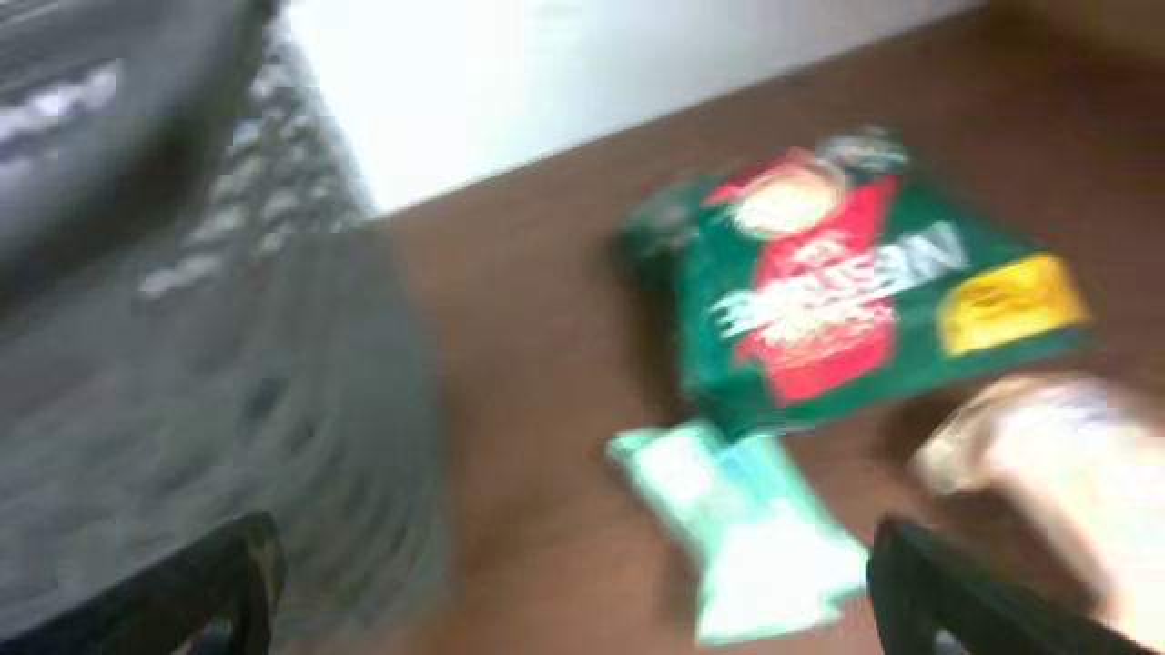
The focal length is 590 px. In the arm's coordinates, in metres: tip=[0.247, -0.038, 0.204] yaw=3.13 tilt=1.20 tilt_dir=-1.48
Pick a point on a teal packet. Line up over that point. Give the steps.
Teal packet: at (747, 530)
Where the gripper would land: below the picture
Offset right in the picture ≈ 0.033 m
Offset up in the picture ≈ 0.074 m
Picture right, in the arm's axes = (cos(yaw), sin(yaw)) = (cos(3.13), sin(3.13)) = (-1.000, 0.012)
Picture up, in the arm's axes = (-sin(yaw), cos(yaw)) = (-0.012, -1.000)
Move = offset right × picture right + offset up × picture up = 0.033 × (-1.000, 0.012) + 0.074 × (-0.012, -1.000) = (-0.034, -0.074) m
Target = tip + move = (0.247, -0.038) + (-0.034, -0.074) = (0.213, -0.112) m
Length of the move = √((-0.034)² + (-0.074)²) = 0.081 m
Lined up before the move (within 0.02 m)? 0.081 ≥ 0.02, so no
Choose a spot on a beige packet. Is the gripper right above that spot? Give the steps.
Beige packet: at (1056, 457)
Where the gripper would land: below the picture
Offset right in the picture ≈ 0.157 m
Offset up in the picture ≈ 0.084 m
Picture right, in the arm's axes = (cos(yaw), sin(yaw)) = (cos(3.13), sin(3.13)) = (-1.000, 0.012)
Picture up, in the arm's axes = (-sin(yaw), cos(yaw)) = (-0.012, -1.000)
Move = offset right × picture right + offset up × picture up = 0.157 × (-1.000, 0.012) + 0.084 × (-0.012, -1.000) = (-0.158, -0.082) m
Target = tip + move = (0.247, -0.038) + (-0.158, -0.082) = (0.089, -0.120) m
Length of the move = √((-0.158)² + (-0.082)²) = 0.178 m
Lined up (within 0.02 m)? 0.178 ≥ 0.02, so no
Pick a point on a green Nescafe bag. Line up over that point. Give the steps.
Green Nescafe bag: at (847, 301)
Where the gripper would land: below the picture
Offset right in the picture ≈ 0.106 m
Offset up in the picture ≈ 0.185 m
Picture right, in the arm's axes = (cos(yaw), sin(yaw)) = (cos(3.13), sin(3.13)) = (-1.000, 0.012)
Picture up, in the arm's axes = (-sin(yaw), cos(yaw)) = (-0.012, -1.000)
Move = offset right × picture right + offset up × picture up = 0.106 × (-1.000, 0.012) + 0.185 × (-0.012, -1.000) = (-0.108, -0.184) m
Target = tip + move = (0.247, -0.038) + (-0.108, -0.184) = (0.139, -0.222) m
Length of the move = √((-0.108)² + (-0.184)²) = 0.213 m
Lined up before the move (within 0.02 m)? 0.213 ≥ 0.02, so no
